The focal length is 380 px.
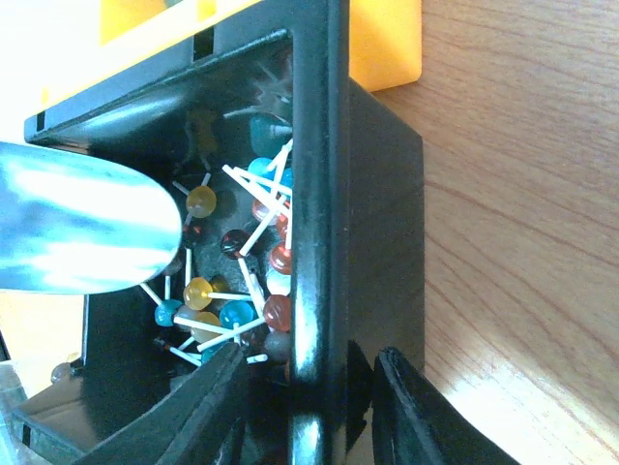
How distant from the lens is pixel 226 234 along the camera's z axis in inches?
6.68

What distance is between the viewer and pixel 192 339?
191 mm

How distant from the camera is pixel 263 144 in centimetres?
14.6

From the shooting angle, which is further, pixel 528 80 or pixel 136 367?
pixel 136 367

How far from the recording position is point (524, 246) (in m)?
0.12

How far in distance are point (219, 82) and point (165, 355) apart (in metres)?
0.15

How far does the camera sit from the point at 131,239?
155mm

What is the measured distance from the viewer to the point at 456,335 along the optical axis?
126 mm

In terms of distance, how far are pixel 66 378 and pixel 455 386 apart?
0.16 m

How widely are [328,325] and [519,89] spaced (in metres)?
0.10

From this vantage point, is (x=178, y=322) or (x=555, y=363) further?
(x=178, y=322)

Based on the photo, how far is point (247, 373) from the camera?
91mm

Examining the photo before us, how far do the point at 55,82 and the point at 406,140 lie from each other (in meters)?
0.12

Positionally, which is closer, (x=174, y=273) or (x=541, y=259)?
(x=541, y=259)

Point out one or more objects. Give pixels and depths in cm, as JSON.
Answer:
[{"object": "candies", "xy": [236, 313], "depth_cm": 16.5}]

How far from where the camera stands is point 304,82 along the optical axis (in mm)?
68

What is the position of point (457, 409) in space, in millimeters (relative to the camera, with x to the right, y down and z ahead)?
(49, 59, 125)

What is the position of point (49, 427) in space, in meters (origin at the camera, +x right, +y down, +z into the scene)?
(-0.089, 0.067, 0.128)
